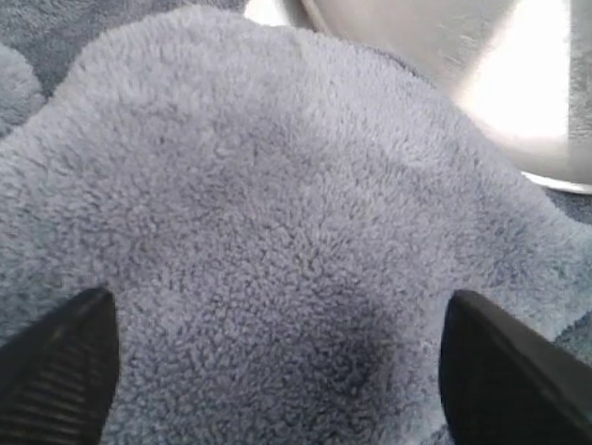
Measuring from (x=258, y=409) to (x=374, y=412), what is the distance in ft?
0.094

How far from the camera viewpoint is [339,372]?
0.495 feet

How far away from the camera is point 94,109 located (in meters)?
0.141

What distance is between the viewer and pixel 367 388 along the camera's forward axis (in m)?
0.152

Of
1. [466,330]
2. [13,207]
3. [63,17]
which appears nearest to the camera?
[466,330]

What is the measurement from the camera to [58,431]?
3.66 inches

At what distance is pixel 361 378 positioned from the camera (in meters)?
0.152

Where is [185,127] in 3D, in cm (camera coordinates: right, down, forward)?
(-2.6, -2.3, 14.3)

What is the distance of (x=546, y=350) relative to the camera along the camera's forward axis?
94 millimetres

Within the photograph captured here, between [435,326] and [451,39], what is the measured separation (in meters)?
0.149

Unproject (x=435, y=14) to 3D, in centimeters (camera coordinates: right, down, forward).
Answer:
(6.0, -8.9, 26.2)

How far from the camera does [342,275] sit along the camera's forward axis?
15.5 centimetres

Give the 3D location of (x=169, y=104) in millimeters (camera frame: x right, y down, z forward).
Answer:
(-30, -28, 143)

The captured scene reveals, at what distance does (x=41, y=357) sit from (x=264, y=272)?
70 millimetres

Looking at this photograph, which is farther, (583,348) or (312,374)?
(583,348)

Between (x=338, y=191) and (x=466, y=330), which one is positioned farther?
(x=338, y=191)

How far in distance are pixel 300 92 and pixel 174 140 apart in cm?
3.7

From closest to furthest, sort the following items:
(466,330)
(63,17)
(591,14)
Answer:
(466,330) < (63,17) < (591,14)

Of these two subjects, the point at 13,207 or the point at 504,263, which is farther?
the point at 504,263

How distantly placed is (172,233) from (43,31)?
0.397 ft

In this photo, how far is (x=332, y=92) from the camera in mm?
164

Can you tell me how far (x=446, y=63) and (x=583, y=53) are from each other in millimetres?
61

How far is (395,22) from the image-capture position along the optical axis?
259 millimetres
